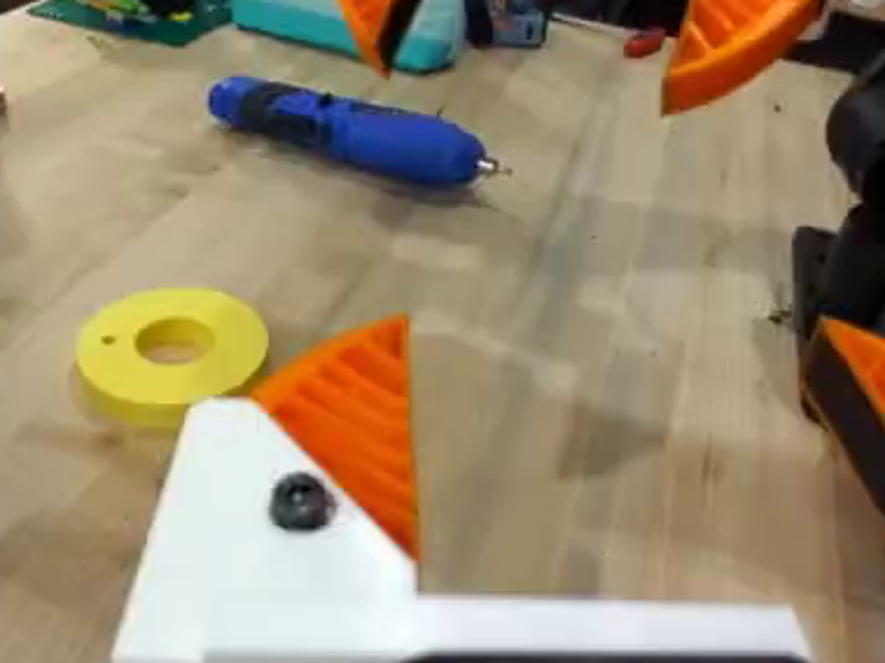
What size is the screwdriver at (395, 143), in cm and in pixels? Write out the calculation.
Actual size ≈ 21.6 cm
Opposite edges: (209, 103), (499, 166)
Size in the image = √((499 − 209)² + (166 − 103)²) = 297 px
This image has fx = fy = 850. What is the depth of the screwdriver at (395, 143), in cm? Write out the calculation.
Depth = focal length × actual size / size in the image = 850 × 21.6 / 297 = 61.8 cm
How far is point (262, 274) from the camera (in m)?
0.49
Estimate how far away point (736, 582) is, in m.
0.35
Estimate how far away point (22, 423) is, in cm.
37.8
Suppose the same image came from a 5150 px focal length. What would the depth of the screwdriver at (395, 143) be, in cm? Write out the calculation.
Depth = focal length × actual size / size in the image = 5150 × 21.6 / 297 = 374.5 cm
